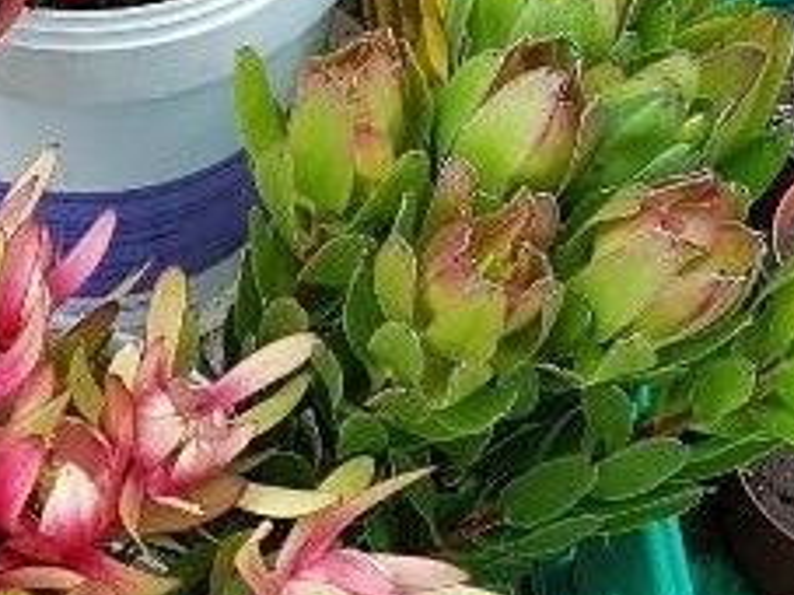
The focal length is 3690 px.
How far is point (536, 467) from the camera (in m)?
1.54
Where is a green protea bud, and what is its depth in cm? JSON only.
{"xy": [659, 264], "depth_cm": 144.2}
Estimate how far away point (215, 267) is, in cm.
209.3
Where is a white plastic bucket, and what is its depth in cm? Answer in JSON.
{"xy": [169, 47], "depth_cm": 185.4}
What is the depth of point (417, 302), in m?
1.46
